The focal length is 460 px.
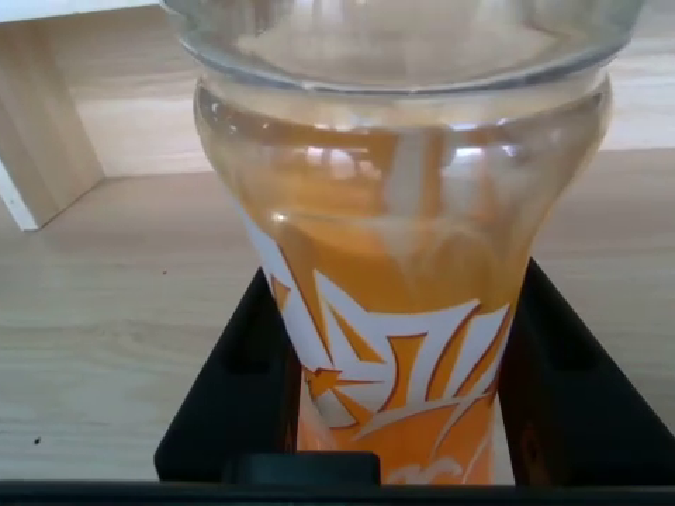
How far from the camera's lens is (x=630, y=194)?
0.942 ft

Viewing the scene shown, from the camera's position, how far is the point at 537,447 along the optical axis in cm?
7.6

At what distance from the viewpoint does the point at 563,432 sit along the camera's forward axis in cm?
6.7

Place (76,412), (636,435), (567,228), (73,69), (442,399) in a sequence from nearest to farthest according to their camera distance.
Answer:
(636,435), (442,399), (76,412), (567,228), (73,69)

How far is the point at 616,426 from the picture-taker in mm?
66

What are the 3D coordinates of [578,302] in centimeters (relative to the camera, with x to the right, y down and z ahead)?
(11.8, 2.4, 22.2)

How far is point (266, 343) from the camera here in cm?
9.0

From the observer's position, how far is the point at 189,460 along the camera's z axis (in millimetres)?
68

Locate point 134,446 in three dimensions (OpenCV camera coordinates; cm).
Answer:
(-8.4, 8.1, 19.9)

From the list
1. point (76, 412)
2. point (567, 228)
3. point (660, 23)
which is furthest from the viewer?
point (660, 23)

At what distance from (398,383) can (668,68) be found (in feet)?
1.25

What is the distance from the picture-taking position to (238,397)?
0.08 m

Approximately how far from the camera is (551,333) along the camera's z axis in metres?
0.09

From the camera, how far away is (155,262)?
1.025ft

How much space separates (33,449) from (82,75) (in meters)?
0.33

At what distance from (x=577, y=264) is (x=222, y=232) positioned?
0.23 meters

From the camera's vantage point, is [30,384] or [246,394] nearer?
[246,394]

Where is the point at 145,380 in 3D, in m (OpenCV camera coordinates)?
(-0.091, 0.061, 0.228)

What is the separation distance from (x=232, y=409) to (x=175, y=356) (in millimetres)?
177

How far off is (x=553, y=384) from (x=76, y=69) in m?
0.46

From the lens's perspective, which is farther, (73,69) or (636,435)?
(73,69)

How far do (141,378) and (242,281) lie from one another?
0.08 m
